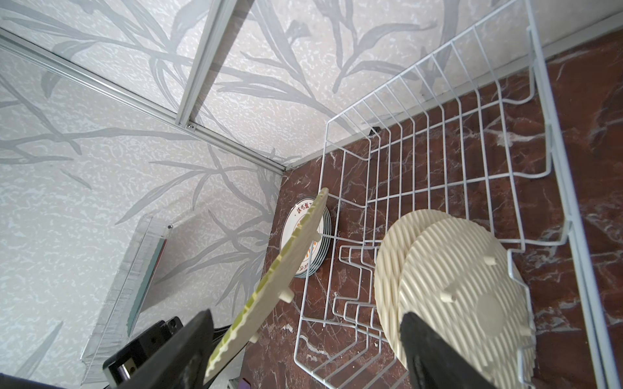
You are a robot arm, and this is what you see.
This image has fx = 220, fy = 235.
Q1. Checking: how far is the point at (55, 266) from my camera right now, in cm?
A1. 54.5 centimetres.

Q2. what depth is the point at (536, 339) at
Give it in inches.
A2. Estimated at 9.5 inches.

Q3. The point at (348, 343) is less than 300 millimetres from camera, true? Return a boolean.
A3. False

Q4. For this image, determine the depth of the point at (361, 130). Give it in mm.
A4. 598 millimetres.

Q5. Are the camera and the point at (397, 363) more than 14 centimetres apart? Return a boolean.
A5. True

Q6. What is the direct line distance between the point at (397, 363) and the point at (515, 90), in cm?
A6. Estimated: 42.8 centimetres.

